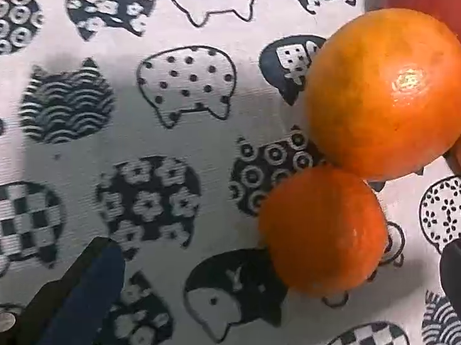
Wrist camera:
(1) What's the minimum gripper opening that fits around the small orange near (322, 225), in inches? Leave out the unit.
Solution: 1.5
(2) What's the depth to the small orange near (322, 225), in inches? Leave out the unit.
Solution: 4.4
(3) What distance is the large orange near (389, 98) from the camera at, in inches? Leave out the unit.
Solution: 4.4
